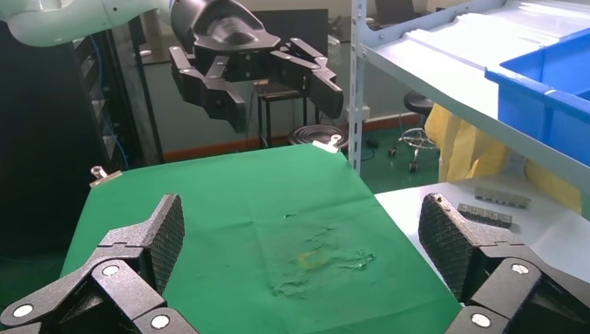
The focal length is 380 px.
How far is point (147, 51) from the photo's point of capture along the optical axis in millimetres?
2001

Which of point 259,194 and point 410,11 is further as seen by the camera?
point 410,11

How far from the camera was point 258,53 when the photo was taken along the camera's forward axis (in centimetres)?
32.8

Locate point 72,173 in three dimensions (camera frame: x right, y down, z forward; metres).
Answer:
(-0.976, 0.031, 1.625)

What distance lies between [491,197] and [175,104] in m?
1.844

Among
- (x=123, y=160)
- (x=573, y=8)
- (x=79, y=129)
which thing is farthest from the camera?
(x=123, y=160)

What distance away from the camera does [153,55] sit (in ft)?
6.655

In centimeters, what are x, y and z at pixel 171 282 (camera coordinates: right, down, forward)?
(-19.3, 17.9, 57.7)

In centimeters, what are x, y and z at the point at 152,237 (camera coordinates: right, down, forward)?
(-4.5, 2.2, 11.7)

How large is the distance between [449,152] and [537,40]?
0.371 m

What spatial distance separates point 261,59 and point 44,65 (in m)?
1.448

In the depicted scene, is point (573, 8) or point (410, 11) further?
point (410, 11)

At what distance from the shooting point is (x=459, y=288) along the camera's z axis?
12.2cm

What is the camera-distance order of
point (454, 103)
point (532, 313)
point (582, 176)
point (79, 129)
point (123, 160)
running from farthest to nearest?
point (123, 160) > point (79, 129) > point (454, 103) > point (582, 176) > point (532, 313)

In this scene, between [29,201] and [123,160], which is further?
[123,160]

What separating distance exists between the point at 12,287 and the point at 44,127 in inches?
29.94

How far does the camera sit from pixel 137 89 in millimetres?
2102

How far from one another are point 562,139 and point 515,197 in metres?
0.562

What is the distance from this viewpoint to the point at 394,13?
2211 millimetres

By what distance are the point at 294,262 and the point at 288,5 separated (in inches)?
75.09

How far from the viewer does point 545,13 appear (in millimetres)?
648

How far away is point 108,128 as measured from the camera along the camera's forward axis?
1.976 meters

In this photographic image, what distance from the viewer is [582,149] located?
31.8 centimetres
